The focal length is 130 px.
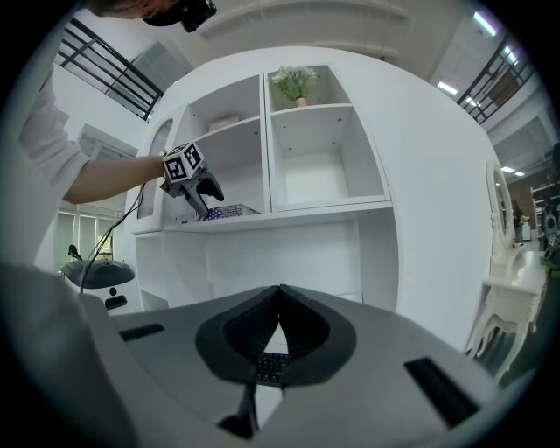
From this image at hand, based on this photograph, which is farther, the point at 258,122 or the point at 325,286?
the point at 325,286

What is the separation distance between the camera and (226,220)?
332mm

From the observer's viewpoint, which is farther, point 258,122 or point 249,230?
point 249,230

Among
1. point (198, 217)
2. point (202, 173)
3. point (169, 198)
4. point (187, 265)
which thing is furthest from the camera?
point (187, 265)

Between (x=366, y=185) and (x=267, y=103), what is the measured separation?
1.334ft

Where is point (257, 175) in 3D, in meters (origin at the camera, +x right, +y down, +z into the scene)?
(-0.100, -0.217, 0.582)

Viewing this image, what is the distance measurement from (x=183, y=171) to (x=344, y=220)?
1.759 feet

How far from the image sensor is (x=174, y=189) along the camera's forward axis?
0.284 m

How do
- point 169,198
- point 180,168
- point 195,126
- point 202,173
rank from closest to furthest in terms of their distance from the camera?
point 180,168 → point 202,173 → point 169,198 → point 195,126

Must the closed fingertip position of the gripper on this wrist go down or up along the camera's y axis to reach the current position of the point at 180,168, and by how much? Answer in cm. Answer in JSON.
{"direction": "up", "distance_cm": 17.7}

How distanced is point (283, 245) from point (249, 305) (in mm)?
453

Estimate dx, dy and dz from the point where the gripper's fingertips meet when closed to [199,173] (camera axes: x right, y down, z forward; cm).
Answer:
(-21.0, -18.7, 21.1)

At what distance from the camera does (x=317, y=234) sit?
19.81 inches

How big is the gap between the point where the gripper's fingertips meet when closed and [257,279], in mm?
468

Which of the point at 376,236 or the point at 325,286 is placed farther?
the point at 325,286

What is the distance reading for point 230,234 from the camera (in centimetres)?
56.8

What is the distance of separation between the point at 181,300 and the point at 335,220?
66.0cm

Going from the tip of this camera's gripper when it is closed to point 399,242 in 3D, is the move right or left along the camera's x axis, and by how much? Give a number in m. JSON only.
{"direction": "right", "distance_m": 0.278}

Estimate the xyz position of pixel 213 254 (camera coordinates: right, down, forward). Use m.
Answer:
(-0.308, 0.149, 0.576)

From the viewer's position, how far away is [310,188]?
0.527 metres

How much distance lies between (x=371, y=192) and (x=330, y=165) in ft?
0.863

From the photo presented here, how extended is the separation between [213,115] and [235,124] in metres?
0.394

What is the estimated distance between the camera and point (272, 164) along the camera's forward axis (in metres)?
0.316

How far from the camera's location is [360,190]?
0.378 meters

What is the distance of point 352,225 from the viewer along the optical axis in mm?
481

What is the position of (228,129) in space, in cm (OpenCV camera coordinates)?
(-16.9, -31.0, 37.2)

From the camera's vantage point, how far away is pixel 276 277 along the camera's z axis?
51.5 cm
